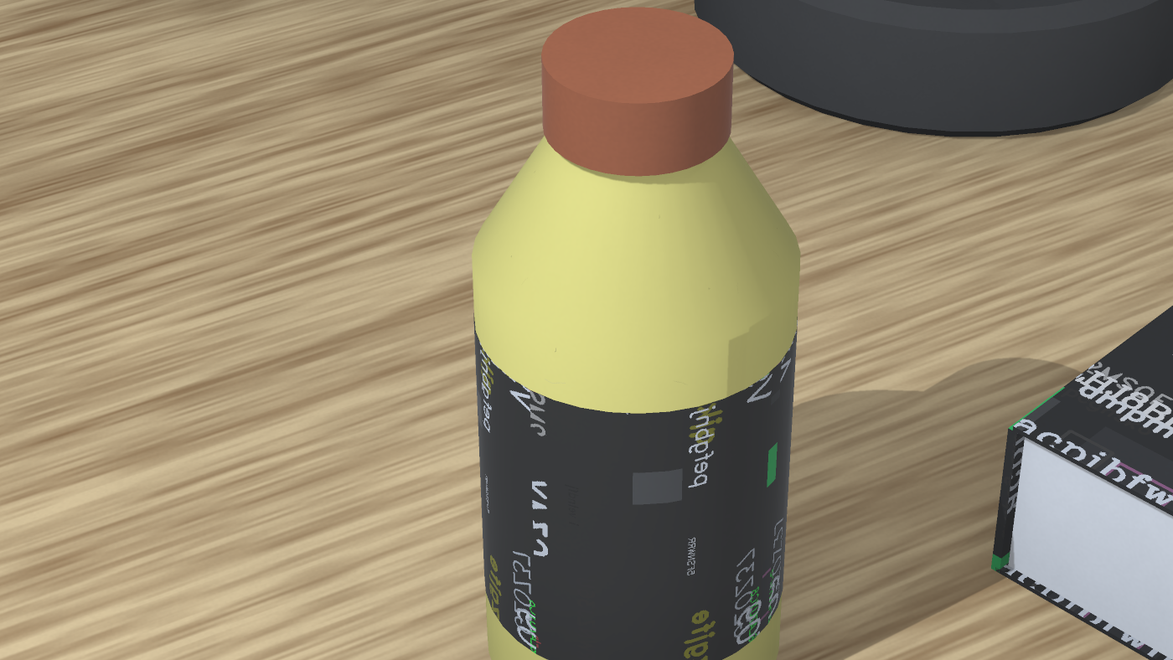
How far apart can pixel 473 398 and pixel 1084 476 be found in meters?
0.134

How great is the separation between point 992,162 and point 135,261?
0.666 ft

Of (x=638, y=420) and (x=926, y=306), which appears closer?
(x=638, y=420)

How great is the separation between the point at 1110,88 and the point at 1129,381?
0.152 metres

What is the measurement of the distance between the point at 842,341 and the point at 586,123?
6.56 inches

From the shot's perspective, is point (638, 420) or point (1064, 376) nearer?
point (638, 420)

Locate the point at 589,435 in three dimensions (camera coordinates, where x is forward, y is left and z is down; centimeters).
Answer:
(39.3, 0.0, 1.7)

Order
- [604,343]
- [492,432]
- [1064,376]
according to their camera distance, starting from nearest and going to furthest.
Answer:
[604,343], [492,432], [1064,376]

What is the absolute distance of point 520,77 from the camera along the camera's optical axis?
61.8 cm

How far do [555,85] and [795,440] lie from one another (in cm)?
14.6

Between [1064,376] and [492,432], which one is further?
[1064,376]

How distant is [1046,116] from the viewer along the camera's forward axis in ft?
1.930

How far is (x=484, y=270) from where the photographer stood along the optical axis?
39.6 centimetres

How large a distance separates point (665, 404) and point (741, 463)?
0.022 metres

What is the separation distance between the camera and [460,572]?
468 millimetres

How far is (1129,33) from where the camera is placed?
0.584m

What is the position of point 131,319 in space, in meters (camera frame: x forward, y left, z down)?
(0.535, 0.099, -0.002)

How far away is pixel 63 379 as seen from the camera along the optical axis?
51.8 centimetres

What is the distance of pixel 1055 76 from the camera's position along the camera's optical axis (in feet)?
1.909

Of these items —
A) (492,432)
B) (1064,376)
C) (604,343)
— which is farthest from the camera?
(1064,376)

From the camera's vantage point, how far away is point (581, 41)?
385 millimetres

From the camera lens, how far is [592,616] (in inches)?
16.40

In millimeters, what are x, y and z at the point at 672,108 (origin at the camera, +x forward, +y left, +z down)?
(371, -13, -34)
